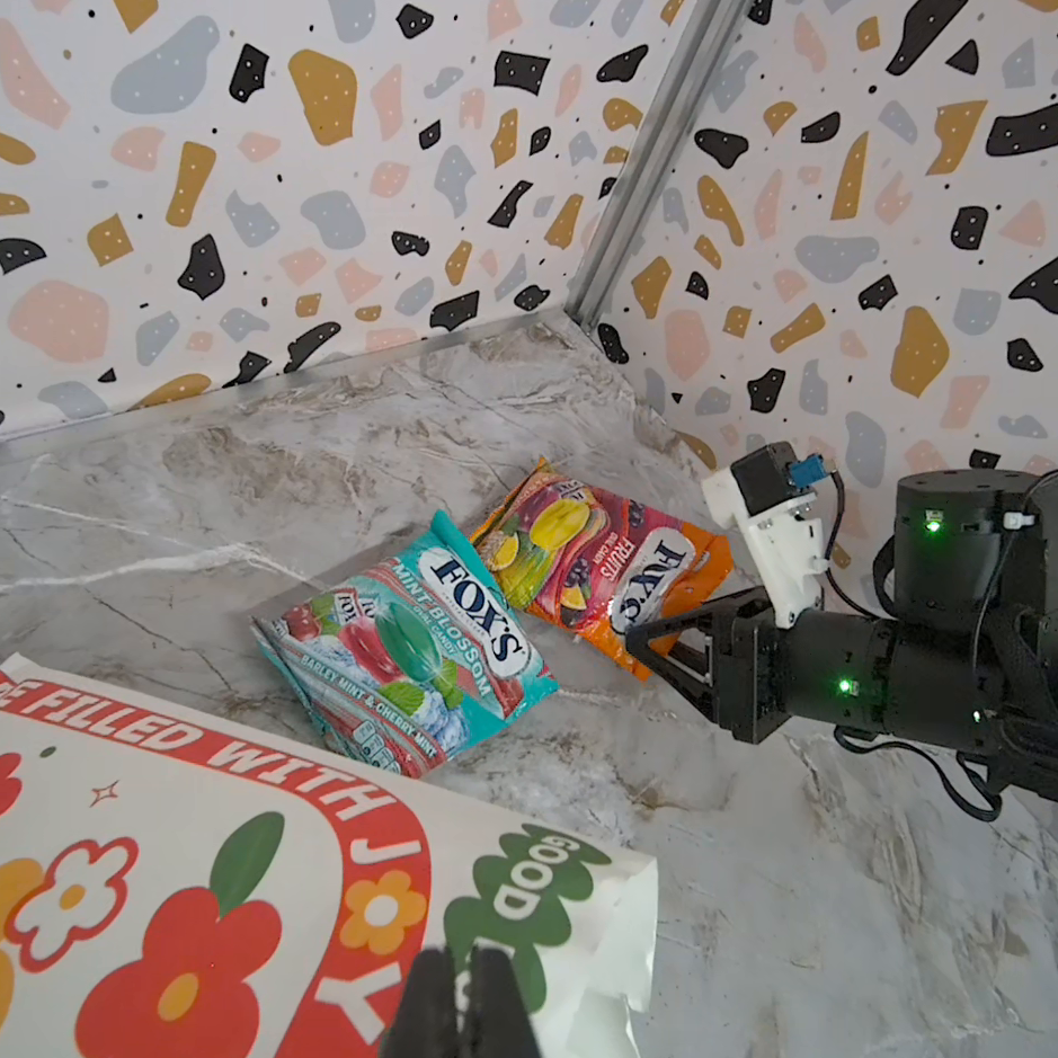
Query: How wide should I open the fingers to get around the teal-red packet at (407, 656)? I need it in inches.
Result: 5.5
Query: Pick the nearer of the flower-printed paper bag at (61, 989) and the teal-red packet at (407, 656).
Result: flower-printed paper bag
